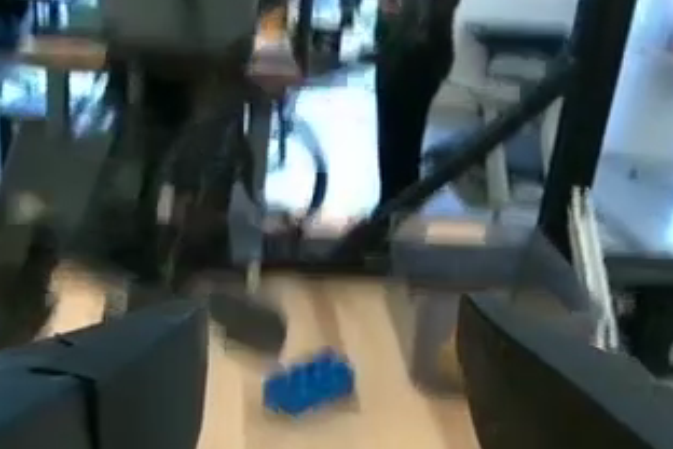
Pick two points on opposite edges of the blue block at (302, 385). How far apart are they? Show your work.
Actual size ~ 7.1 cm
Edges: (263, 399), (350, 369)
Apparent size = sqrt((350 - 263)**2 + (399 - 369)**2) = 92 px
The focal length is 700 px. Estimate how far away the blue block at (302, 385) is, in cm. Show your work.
Distance = focal length * actual size / apparent size = 700 * 7.1 / 92 = 54.0 cm
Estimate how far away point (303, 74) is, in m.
1.972
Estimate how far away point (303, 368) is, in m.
0.522
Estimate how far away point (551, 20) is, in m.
4.312
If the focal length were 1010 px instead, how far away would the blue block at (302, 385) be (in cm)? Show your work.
Distance = focal length * actual size / apparent size = 1010 * 7.1 / 92 = 77.9 cm
